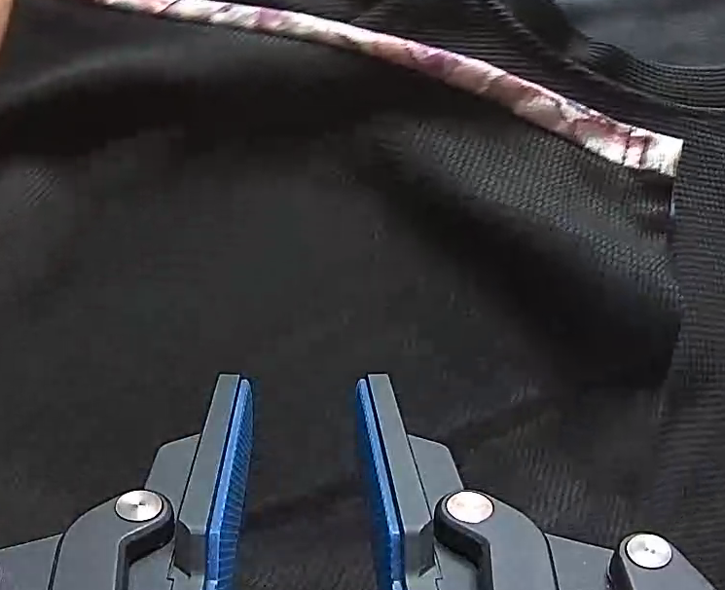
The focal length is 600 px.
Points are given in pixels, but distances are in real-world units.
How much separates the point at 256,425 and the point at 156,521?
0.069 meters

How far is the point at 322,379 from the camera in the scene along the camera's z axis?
0.492ft

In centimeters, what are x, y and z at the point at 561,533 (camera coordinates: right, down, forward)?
(5.1, 6.1, 13.9)

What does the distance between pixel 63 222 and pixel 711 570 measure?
0.703 feet

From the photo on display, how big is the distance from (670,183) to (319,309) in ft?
0.401

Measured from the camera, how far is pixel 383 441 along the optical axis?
0.102 meters

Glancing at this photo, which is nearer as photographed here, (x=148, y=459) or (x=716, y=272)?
(x=148, y=459)

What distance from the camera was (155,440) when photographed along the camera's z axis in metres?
0.138

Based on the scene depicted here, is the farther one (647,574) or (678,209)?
(678,209)

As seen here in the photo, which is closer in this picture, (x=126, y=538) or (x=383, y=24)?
(x=126, y=538)

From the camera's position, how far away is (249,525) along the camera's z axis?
13.4 cm

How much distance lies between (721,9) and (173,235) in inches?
10.01

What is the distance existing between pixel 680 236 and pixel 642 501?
0.282 ft

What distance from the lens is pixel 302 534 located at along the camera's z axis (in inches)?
5.28

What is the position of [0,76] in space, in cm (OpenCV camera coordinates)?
(-12.6, -7.5, 17.2)

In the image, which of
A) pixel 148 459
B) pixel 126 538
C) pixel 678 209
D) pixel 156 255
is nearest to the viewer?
pixel 126 538

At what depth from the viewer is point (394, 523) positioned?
0.282 ft

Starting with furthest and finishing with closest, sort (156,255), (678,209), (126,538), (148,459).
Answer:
1. (678,209)
2. (156,255)
3. (148,459)
4. (126,538)

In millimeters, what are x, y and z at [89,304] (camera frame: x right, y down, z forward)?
(-73, 4, 149)

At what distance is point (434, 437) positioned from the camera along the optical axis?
0.483 ft

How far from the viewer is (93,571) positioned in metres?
0.063

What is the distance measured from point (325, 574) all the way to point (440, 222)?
9.9 centimetres

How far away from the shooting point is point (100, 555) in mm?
66
